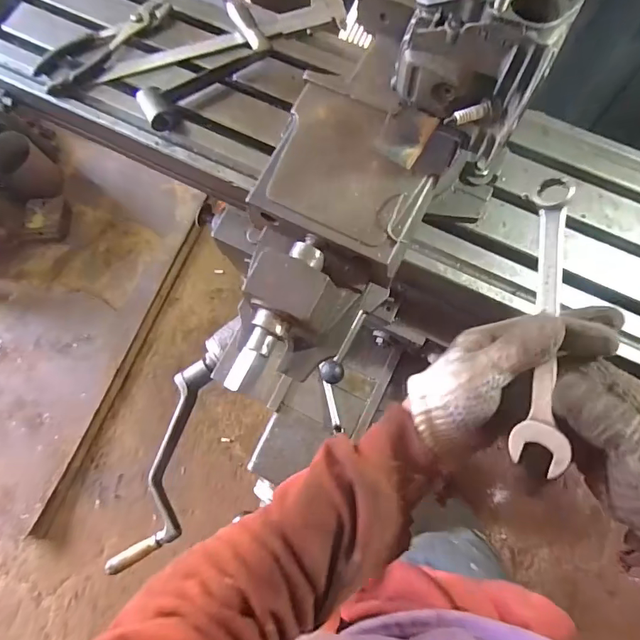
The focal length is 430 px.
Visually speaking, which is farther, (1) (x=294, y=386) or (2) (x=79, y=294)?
(2) (x=79, y=294)

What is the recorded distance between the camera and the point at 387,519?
31.9 centimetres

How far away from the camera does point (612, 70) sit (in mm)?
629

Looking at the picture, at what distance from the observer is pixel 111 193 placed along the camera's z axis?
55.86 inches

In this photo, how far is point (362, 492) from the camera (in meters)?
0.318

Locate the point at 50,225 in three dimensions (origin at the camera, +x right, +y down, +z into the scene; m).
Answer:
(-0.845, -0.297, 1.364)

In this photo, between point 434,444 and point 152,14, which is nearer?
point 434,444

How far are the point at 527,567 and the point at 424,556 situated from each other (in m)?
0.811

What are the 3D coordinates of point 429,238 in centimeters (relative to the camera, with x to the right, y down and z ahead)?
(12.8, -9.6, 50.4)

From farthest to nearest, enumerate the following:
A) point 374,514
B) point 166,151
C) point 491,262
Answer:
point 166,151, point 491,262, point 374,514

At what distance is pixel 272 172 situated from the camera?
37.4cm

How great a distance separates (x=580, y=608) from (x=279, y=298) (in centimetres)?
127.7

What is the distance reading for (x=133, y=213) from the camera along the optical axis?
4.643 feet

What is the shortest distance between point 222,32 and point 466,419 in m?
0.580

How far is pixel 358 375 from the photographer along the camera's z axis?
0.642 metres

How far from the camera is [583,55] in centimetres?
62.6

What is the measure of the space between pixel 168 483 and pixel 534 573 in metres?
1.044

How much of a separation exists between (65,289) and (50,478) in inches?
21.90

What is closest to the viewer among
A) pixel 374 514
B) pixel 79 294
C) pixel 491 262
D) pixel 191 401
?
pixel 374 514

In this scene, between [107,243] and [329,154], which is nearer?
[329,154]

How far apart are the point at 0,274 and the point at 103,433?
1.882ft

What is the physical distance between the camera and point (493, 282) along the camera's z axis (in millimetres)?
490

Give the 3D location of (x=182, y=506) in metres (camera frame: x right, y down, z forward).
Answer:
(-0.402, 0.544, 1.289)
